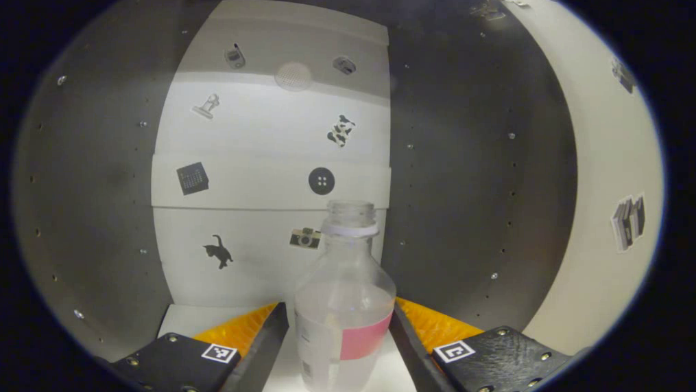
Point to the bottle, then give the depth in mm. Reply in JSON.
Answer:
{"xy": [343, 316], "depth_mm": 101}

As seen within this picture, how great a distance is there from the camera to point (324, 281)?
0.366ft

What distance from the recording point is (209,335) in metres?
0.078

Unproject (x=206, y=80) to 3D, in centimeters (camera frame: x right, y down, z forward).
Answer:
(-21.1, -19.8, 23.4)

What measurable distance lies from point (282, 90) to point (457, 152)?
0.895 feet

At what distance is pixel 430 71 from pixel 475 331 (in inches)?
14.53

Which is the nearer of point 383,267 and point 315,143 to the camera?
point 315,143

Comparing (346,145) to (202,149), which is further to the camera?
(346,145)

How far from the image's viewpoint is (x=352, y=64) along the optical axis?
1.111 ft

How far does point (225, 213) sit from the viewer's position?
0.269 meters

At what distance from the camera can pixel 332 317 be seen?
10.0 centimetres

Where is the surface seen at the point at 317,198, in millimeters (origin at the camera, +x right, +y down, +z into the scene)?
(-45, 4, 326)

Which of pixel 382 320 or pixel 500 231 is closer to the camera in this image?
pixel 382 320

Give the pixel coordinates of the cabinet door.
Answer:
[591,168]

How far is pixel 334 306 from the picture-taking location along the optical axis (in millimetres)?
103

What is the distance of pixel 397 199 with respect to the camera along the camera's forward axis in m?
0.366

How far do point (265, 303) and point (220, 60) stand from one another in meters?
0.456

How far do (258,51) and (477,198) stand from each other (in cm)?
40.6

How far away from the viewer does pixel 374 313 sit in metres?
0.104
